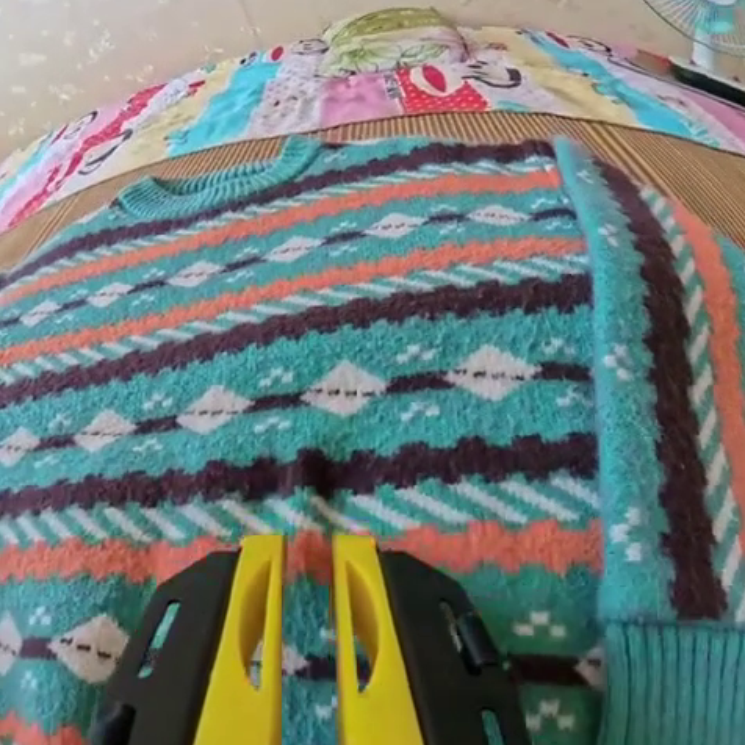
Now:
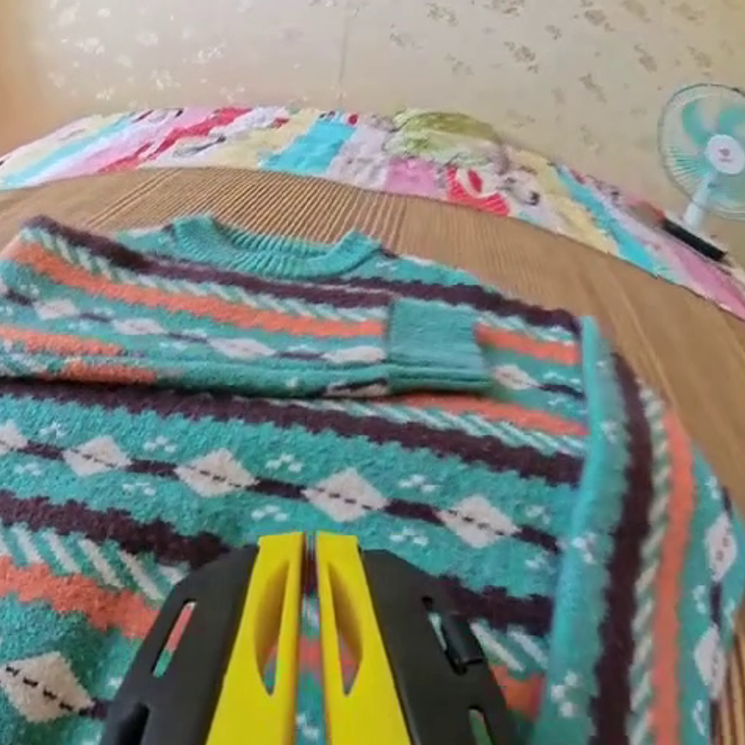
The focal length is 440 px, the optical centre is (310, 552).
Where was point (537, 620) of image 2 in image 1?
[581, 460]
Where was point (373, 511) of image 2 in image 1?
[376, 396]
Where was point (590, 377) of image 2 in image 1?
[574, 188]
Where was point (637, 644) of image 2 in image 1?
[707, 462]
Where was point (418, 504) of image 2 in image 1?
[421, 374]
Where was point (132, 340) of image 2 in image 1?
[108, 309]
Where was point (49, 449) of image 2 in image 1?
[60, 440]
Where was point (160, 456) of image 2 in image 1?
[160, 412]
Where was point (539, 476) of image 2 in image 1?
[548, 306]
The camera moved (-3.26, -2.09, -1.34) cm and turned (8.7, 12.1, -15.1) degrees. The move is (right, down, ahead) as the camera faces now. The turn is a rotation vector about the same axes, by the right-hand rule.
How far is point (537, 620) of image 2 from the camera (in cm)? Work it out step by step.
Same point in image 1: (581, 460)
Lens distortion: too large to triangulate
Estimated depth ≈ 20.9 cm
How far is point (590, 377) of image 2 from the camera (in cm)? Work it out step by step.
Same point in image 1: (574, 188)
Lens distortion: too large to triangulate
Estimated depth ≈ 26.3 cm
